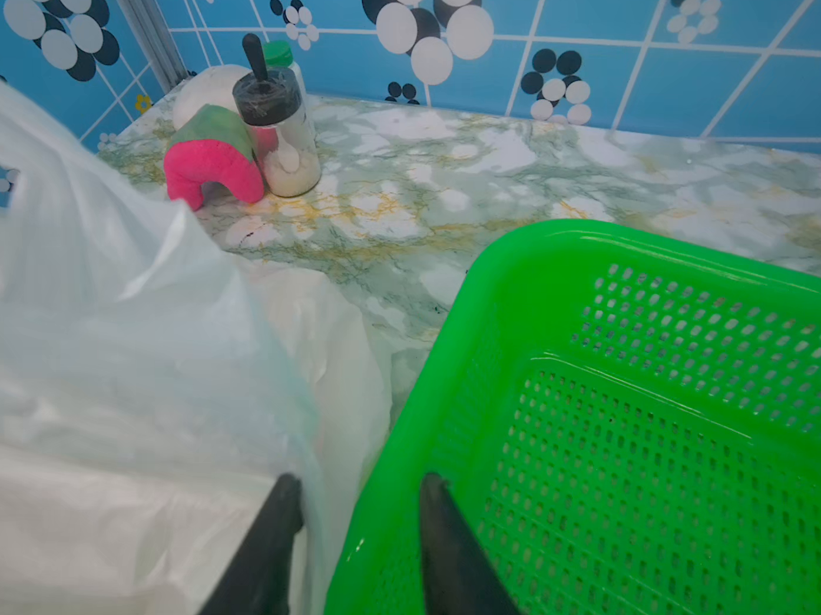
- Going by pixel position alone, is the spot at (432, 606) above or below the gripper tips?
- Below
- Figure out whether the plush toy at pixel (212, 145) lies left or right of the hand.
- Left
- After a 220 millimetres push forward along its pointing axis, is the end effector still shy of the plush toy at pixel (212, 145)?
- Yes
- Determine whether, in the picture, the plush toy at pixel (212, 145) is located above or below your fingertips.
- Above
